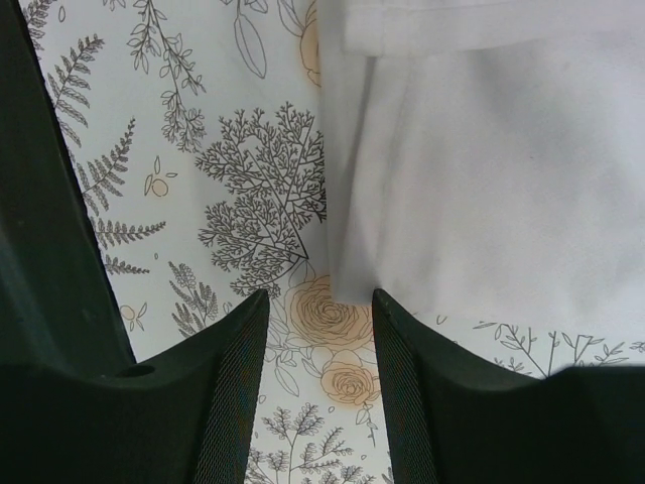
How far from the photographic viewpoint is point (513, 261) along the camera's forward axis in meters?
0.14

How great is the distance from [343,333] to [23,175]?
157 millimetres

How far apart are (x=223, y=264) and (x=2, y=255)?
0.12m

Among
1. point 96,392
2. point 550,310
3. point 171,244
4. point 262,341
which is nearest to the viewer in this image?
point 96,392

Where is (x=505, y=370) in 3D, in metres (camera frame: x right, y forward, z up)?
(0.036, 0.078, -0.025)

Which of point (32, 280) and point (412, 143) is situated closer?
point (412, 143)

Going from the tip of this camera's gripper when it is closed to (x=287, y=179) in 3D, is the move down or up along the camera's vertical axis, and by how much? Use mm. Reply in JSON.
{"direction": "up", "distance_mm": 45}

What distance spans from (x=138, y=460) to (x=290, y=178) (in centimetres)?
11.4

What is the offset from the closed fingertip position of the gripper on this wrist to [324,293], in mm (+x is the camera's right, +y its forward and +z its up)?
(2, 23, -1)

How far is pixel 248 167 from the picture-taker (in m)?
0.15

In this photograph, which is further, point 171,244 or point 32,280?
point 32,280

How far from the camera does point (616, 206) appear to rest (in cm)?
12.8

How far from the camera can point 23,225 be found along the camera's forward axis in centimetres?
18.4

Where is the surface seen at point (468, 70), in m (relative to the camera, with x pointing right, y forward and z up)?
(0.044, 0.118, 0.053)

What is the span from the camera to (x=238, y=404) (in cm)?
9.5

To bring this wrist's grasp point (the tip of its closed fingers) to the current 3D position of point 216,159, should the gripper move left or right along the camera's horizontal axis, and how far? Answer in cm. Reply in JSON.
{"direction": "left", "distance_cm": 4.0}

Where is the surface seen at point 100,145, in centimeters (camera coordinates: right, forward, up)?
(-9.0, 15.9, 4.1)

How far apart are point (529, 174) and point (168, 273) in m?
0.15

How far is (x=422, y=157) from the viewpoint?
13.4cm

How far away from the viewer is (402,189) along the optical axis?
0.14 meters

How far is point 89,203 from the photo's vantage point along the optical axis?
0.17 metres

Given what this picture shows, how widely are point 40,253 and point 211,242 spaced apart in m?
0.09

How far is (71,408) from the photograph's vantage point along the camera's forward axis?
3.9cm

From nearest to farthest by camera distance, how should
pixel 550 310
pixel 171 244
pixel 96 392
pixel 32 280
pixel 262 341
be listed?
1. pixel 96 392
2. pixel 262 341
3. pixel 550 310
4. pixel 171 244
5. pixel 32 280

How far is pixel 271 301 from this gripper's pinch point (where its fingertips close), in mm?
37

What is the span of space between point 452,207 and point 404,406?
0.257ft

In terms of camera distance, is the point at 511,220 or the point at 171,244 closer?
the point at 511,220
